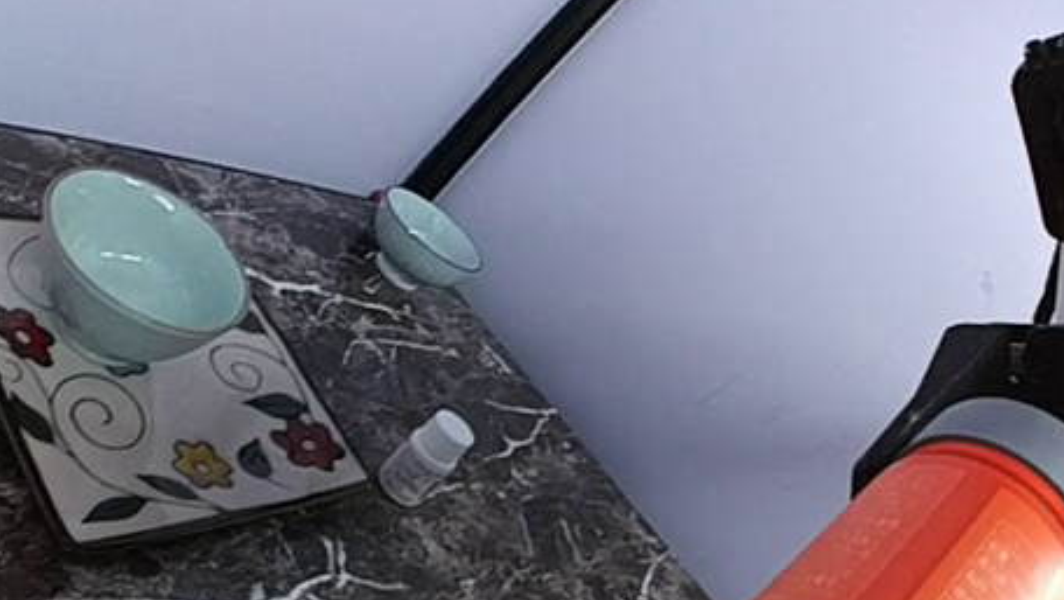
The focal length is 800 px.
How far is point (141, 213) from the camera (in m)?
0.381
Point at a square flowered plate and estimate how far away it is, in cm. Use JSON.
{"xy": [190, 454], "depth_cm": 36.9}
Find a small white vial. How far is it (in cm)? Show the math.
Position in the image: (428, 456)
Edge pixels: (390, 498), (462, 421)
Apparent size = √((462 - 390)² + (498 - 421)²) = 105 px
True size ≈ 6.6 cm
Depth = focal length × true size / apparent size = 800 × 6.6 / 105 = 50.3 cm
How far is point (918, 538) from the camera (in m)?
0.118
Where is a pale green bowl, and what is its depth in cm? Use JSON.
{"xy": [138, 262], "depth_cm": 38.2}
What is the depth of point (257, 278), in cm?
54.9
